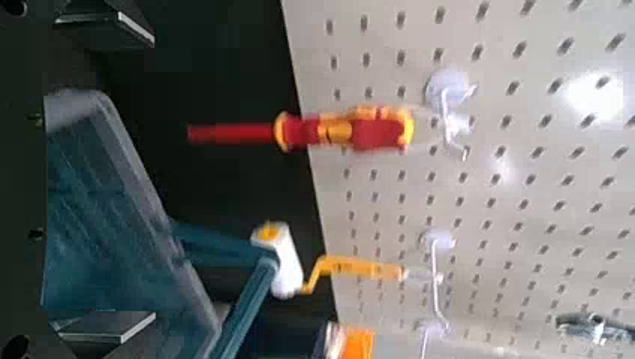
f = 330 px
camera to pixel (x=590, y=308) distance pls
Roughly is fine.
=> 14 inches
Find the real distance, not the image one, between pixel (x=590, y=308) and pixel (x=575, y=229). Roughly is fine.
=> 5 inches
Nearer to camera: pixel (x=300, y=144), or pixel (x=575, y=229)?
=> Pixel (x=300, y=144)
